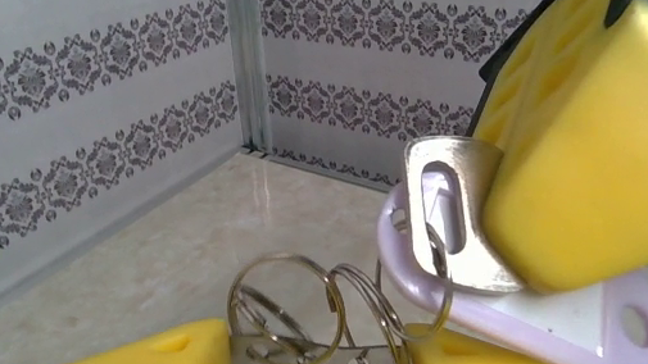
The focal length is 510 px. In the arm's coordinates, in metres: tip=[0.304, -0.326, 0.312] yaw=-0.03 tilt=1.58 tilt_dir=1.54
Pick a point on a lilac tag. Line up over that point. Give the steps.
Lilac tag: pixel (566, 331)
Spot straight below the gripper: below the picture
Gap right in the picture ≈ 0.035 m
Gap up in the picture ≈ -0.015 m (measured parallel to the ground, though from here the point appears above the landing spot)
Picture right, in the arm's axes = (cos(yaw), sin(yaw)) = (cos(-0.03), sin(-0.03)) = (1.000, -0.030)
Picture up, in the arm's axes = (-sin(yaw), cos(yaw)) = (0.030, 1.000)
Move = gap right * picture right + gap up * picture up = 0.035 * (1.000, -0.030) + (-0.015) * (0.030, 1.000) = (0.035, -0.016) m
Target = tip + move = (0.304, -0.326) + (0.035, -0.016) = (0.339, -0.342) m
Distance to move = sqrt(0.035^2 + (-0.016)^2) = 0.038 m
Already lined up (within 0.02 m)? 0.038 >= 0.02, so no
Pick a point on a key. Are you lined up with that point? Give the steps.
Key: pixel (456, 214)
Spot straight below the gripper: below the picture
Gap right in the picture ≈ 0.021 m
Gap up in the picture ≈ -0.004 m
Picture right, in the arm's axes = (cos(yaw), sin(yaw)) = (cos(-0.03), sin(-0.03)) = (1.000, -0.030)
Picture up, in the arm's axes = (-sin(yaw), cos(yaw)) = (0.030, 1.000)
Move = gap right * picture right + gap up * picture up = 0.021 * (1.000, -0.030) + (-0.004) * (0.030, 1.000) = (0.021, -0.005) m
Target = tip + move = (0.304, -0.326) + (0.021, -0.005) = (0.325, -0.331) m
Distance to move = sqrt(0.021^2 + (-0.005)^2) = 0.022 m
Lined up (within 0.02 m)? 0.022 >= 0.02, so no
